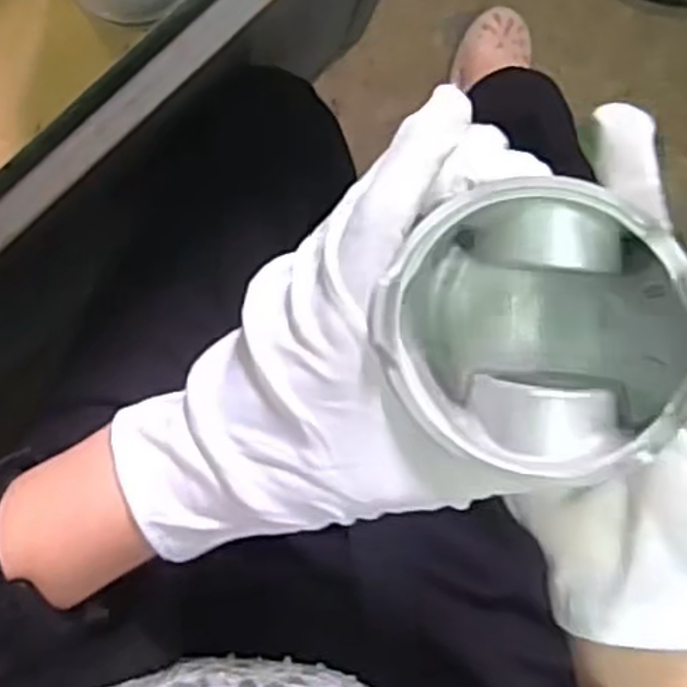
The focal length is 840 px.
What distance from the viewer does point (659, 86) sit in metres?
1.114

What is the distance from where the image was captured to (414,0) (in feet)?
3.555

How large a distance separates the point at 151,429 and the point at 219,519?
38 mm

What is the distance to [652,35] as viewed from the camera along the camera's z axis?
43.64 inches

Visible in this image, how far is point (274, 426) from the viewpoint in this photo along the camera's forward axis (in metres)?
0.284

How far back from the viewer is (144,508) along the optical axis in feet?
0.953

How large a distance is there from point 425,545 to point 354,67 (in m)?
0.726

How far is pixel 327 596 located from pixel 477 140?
0.903 ft

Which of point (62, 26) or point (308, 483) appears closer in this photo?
point (308, 483)

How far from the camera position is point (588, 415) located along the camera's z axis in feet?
0.919

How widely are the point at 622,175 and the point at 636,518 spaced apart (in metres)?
0.120

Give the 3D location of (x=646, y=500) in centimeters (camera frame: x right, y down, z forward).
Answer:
(10.0, 4.9, 31.9)

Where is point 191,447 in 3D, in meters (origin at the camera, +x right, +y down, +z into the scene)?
(-0.053, 0.033, 0.291)

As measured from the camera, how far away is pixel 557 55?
3.605 feet

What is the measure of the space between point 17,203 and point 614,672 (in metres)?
0.317

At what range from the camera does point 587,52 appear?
110.1cm

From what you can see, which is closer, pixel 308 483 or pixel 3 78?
pixel 308 483

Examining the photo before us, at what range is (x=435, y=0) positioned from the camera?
1081mm

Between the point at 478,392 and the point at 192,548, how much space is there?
0.110m

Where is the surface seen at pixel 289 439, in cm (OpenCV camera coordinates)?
(-1.9, 2.9, 28.4)
